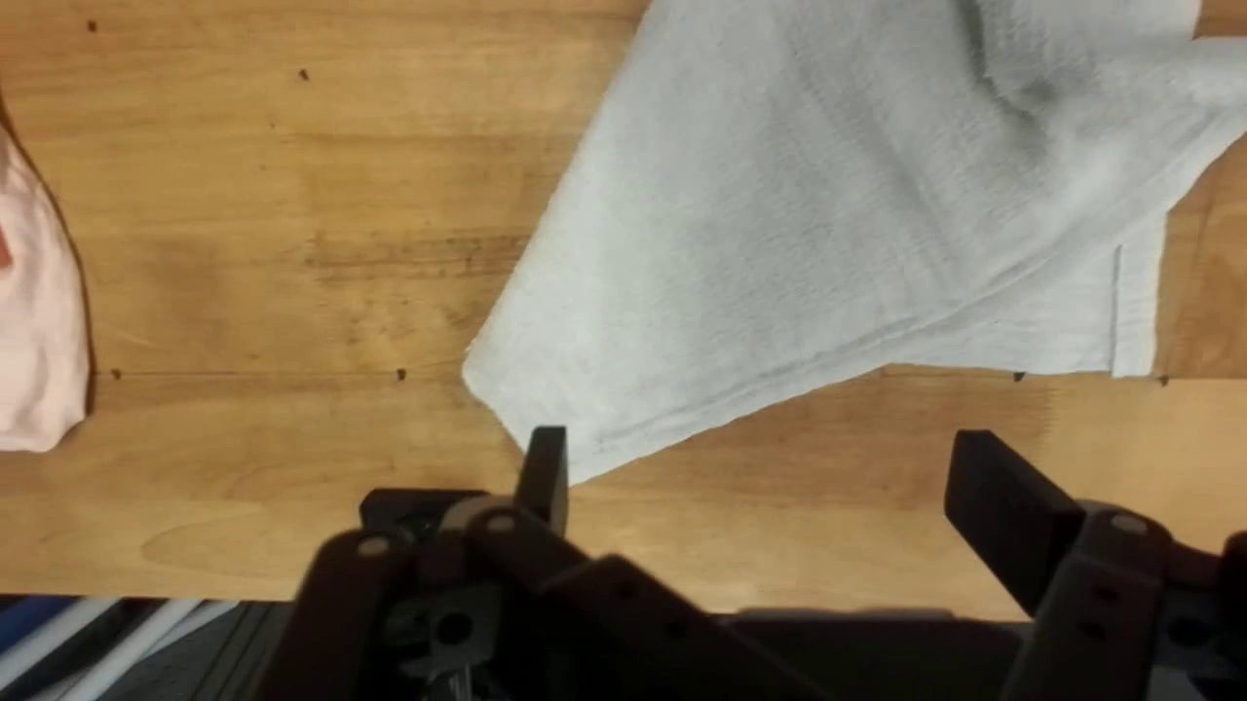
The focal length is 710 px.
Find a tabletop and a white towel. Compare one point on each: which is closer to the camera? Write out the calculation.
Tabletop: at (243, 458), depth: about 38.9 cm
White towel: at (779, 234), depth: about 31.5 cm
Compare the depths: 31.5 < 38.9
Closer: white towel
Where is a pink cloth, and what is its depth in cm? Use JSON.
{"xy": [38, 321], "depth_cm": 34.8}
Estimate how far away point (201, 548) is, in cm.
41.6
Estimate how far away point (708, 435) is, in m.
0.362
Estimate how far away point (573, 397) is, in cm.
35.3
